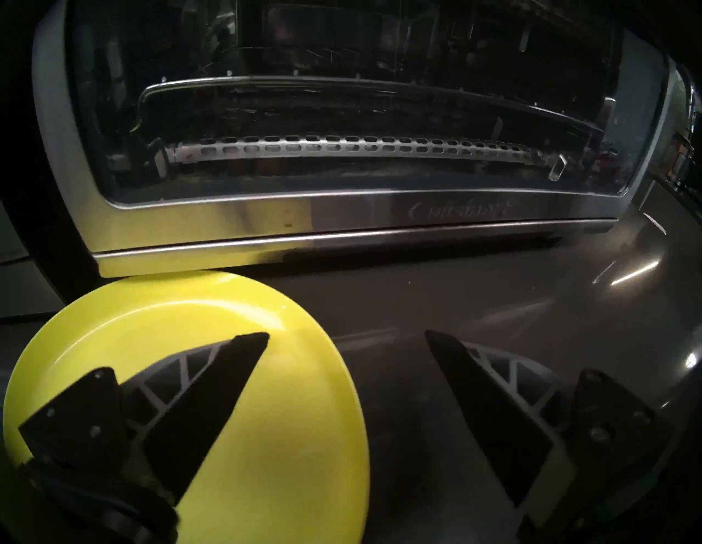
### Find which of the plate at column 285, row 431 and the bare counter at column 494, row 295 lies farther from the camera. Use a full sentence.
Of the plate at column 285, row 431 and the bare counter at column 494, row 295, the camera is farther from the bare counter.

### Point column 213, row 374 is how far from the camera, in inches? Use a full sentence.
In camera coordinates, point column 213, row 374 has a depth of 3.2 inches.

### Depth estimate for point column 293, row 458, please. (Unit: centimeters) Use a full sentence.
In this image, the depth of point column 293, row 458 is roughly 10.9 centimeters.

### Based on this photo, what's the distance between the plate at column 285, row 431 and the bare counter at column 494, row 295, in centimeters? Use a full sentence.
The distance separating the plate at column 285, row 431 and the bare counter at column 494, row 295 is roughly 16.4 centimeters.

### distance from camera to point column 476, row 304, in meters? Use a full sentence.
From the lens, point column 476, row 304 is about 0.182 meters away.

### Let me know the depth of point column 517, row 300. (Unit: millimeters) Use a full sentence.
The camera is separated from point column 517, row 300 by 188 millimeters.

